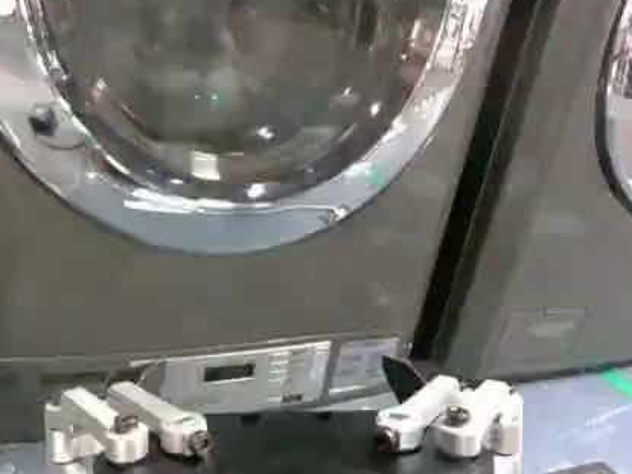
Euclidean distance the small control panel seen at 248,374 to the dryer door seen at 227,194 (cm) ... 27.0
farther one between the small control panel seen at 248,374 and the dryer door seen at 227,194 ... small control panel
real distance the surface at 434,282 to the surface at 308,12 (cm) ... 45.5
